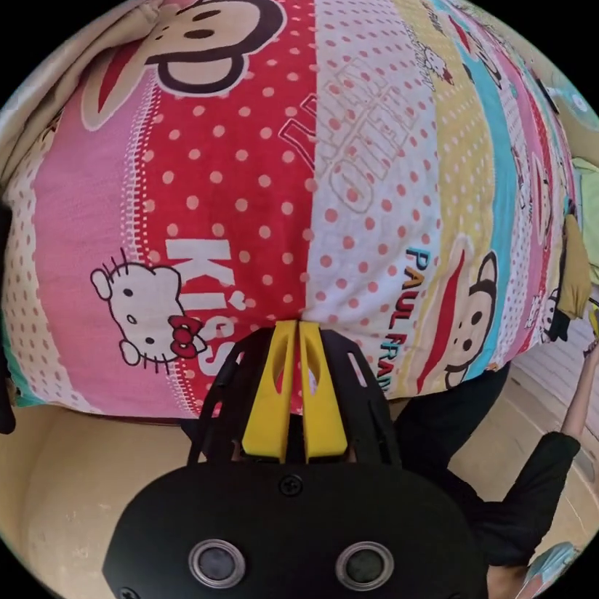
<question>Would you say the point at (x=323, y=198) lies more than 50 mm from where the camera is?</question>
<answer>Yes.</answer>
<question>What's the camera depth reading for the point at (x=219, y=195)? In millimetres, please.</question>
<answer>Approximately 107 mm.</answer>
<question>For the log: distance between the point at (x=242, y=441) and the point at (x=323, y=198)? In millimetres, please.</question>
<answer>Looks like 134 mm.</answer>
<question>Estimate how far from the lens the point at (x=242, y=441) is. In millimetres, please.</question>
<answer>Approximately 56 mm.</answer>
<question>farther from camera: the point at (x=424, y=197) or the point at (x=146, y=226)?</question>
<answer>The point at (x=424, y=197), by depth.</answer>
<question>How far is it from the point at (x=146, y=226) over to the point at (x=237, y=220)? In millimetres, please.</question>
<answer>Somewhere around 57 mm.</answer>
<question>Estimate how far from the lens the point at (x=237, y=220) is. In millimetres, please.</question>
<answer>Its depth is about 114 mm.</answer>
